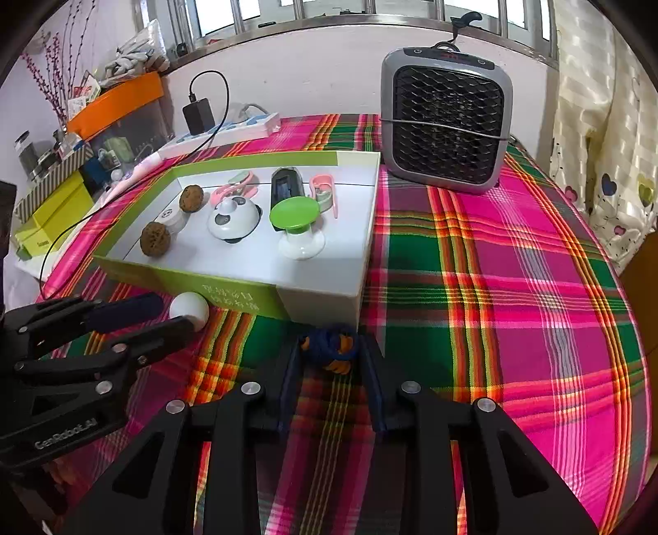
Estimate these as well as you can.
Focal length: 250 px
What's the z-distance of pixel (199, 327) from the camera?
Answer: 5.3in.
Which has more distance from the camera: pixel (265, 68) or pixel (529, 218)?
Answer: Pixel (265, 68).
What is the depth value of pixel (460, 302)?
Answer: 5.4in.
